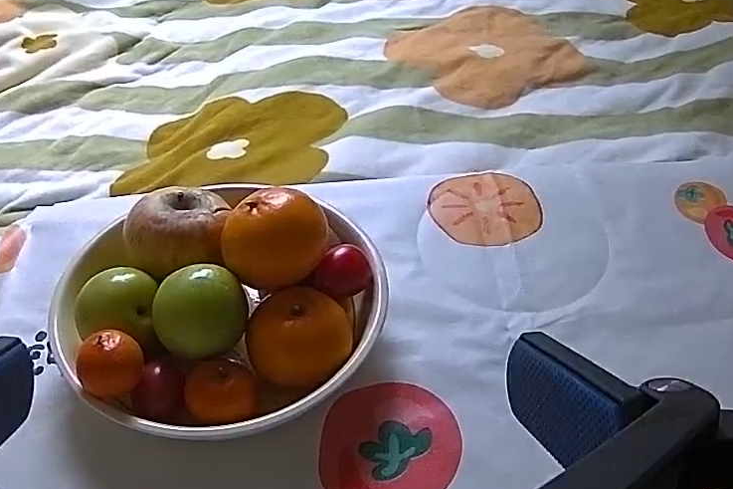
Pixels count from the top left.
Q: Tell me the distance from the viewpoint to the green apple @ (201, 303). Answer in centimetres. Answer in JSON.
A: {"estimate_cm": 38.8}
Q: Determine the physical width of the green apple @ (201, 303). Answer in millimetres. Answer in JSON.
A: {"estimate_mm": 51}
